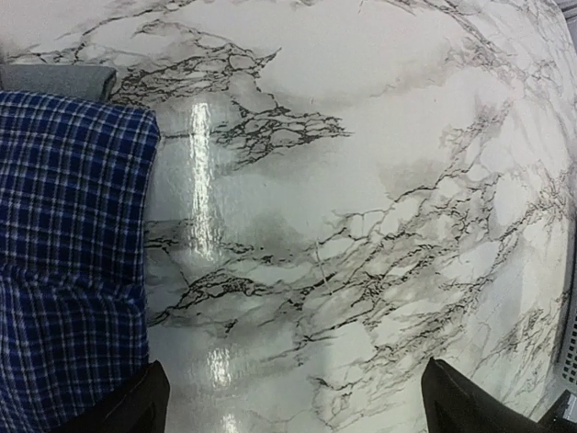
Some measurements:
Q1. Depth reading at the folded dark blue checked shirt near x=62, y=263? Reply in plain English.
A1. The camera's distance to the folded dark blue checked shirt near x=62, y=263 comes out to 2.8 in.

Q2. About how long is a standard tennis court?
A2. A standard tennis court is about 23.8 metres (78 feet) long.

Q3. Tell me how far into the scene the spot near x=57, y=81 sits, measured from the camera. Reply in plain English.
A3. The camera sees the spot near x=57, y=81 at a depth of 3.9 in.

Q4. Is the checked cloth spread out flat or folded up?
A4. The checked cloth is folded up.

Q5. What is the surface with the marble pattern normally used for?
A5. It looks like a tabletop, which is normally used for putting things on and working at.

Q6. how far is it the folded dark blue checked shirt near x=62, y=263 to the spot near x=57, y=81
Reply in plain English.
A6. The Euclidean distance from the folded dark blue checked shirt near x=62, y=263 to the spot near x=57, y=81 measures 3.3 in.

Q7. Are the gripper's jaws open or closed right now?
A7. They are open.

